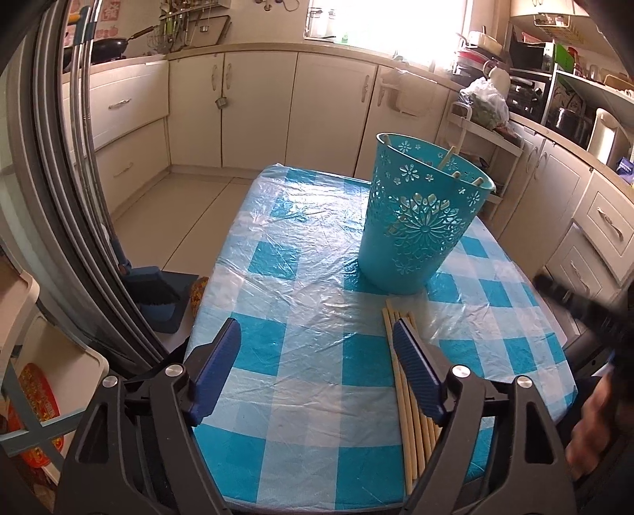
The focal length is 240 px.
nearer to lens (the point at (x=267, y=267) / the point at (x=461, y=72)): The point at (x=267, y=267)
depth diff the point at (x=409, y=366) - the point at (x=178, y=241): -31.8 inches
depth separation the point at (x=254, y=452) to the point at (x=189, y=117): 35.8 inches
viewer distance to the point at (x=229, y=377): 7.0 inches
